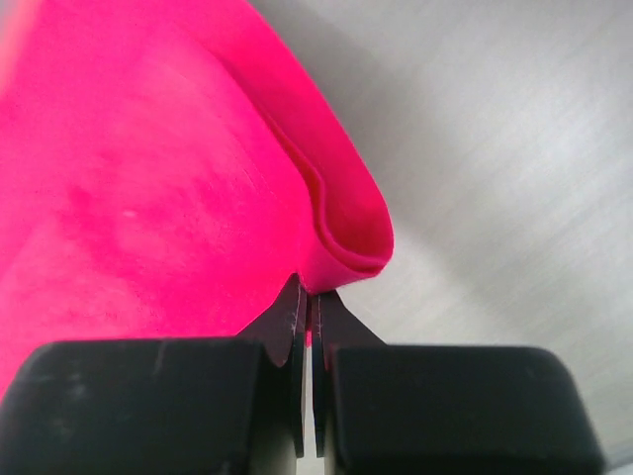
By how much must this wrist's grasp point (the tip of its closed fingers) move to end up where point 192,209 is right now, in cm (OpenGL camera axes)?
(-7.1, 3.4, -7.7)

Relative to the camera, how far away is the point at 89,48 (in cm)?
21.4

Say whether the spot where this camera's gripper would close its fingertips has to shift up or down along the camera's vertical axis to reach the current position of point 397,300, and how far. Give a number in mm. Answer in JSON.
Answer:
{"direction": "down", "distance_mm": 25}

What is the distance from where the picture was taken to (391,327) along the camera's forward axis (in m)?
0.269

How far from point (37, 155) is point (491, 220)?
280 millimetres

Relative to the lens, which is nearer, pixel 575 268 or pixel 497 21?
pixel 497 21

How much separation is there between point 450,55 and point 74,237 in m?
0.254

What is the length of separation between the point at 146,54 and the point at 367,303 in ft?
0.661

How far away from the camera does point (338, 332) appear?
0.087 m

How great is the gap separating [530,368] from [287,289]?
3.68 inches

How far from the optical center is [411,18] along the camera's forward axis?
20.0cm

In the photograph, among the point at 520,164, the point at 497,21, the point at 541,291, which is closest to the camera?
the point at 497,21

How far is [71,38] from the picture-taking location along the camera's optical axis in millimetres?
214

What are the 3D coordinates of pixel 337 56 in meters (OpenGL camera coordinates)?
(0.011, 0.101, -0.217)

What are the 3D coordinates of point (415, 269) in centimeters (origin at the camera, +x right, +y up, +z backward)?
(6.3, -2.1, -24.9)

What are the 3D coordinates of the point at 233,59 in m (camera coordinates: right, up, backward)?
(-0.043, 0.091, -0.198)

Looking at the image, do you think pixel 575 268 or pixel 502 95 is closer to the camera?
pixel 502 95

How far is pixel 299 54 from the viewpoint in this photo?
0.222 meters

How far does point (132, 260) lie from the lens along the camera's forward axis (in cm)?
24.6

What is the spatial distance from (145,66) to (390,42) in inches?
5.27

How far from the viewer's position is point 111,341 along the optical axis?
3.4cm

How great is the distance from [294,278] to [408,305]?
14.6 cm

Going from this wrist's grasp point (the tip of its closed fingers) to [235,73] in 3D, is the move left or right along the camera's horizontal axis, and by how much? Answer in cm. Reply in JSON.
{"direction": "left", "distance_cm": 3.9}

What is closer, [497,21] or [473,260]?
[497,21]

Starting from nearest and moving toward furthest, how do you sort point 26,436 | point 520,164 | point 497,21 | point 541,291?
point 26,436 → point 497,21 → point 520,164 → point 541,291

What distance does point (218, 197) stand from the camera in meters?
0.220

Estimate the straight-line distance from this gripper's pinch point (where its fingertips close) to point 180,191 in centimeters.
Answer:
11.8
